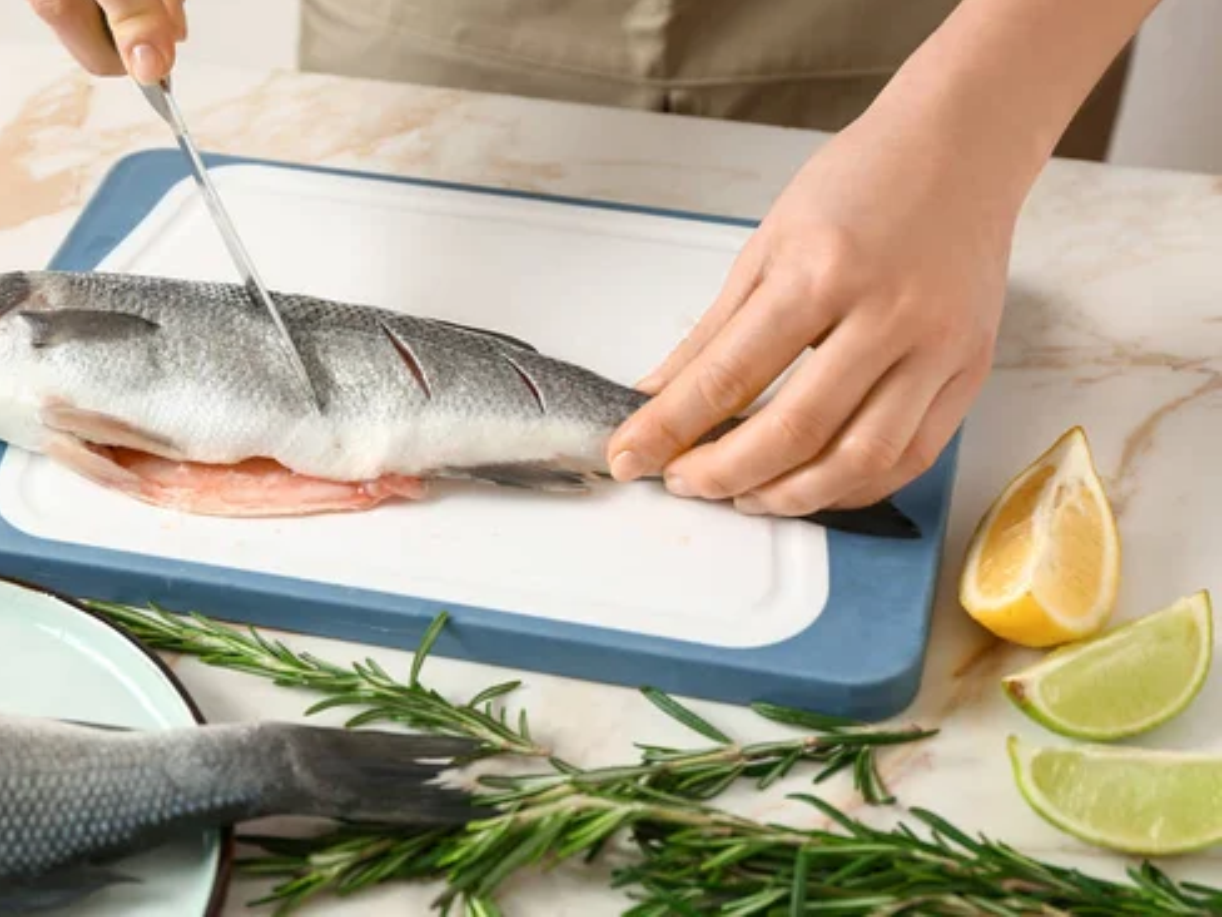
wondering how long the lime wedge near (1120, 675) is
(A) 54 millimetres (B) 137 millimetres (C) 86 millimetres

A

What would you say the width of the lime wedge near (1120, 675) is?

28 millimetres

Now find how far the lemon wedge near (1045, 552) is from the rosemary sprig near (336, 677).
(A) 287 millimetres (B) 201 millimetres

B

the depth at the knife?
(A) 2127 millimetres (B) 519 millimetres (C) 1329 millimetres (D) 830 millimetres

D

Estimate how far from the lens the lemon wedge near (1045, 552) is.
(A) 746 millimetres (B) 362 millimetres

A

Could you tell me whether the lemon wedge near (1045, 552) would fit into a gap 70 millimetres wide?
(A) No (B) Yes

B

